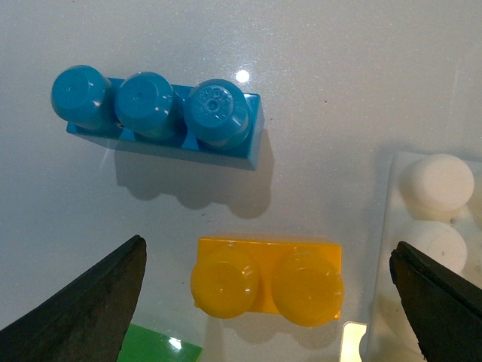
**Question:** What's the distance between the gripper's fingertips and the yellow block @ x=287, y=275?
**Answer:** 20 millimeters

